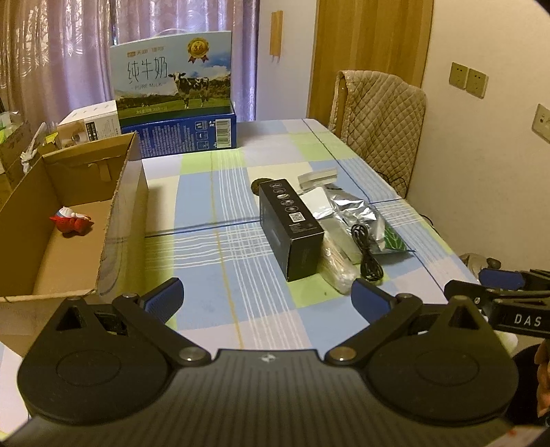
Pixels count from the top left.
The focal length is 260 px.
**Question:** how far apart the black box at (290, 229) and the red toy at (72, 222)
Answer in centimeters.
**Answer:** 36.6

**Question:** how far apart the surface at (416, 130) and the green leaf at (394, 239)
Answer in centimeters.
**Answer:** 76.7

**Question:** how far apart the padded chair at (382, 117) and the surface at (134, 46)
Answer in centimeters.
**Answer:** 80.7

